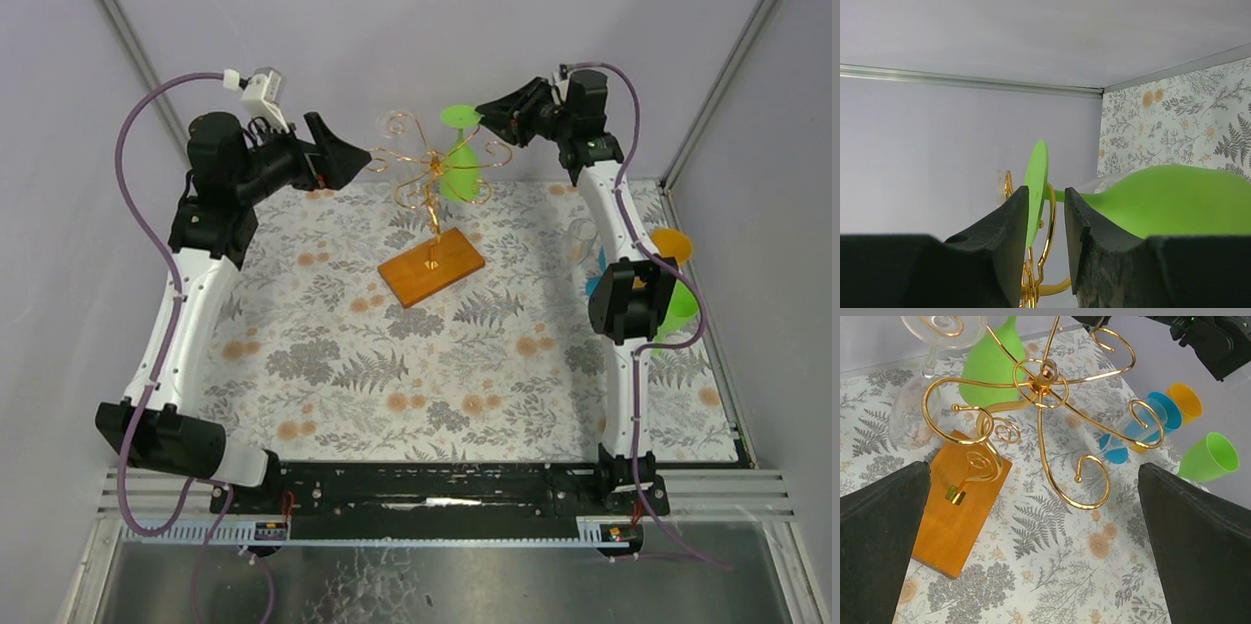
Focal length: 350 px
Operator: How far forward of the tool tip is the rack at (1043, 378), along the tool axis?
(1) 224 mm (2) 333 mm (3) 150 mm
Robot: (3)
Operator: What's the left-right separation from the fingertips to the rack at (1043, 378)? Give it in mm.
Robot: 7 mm to the right
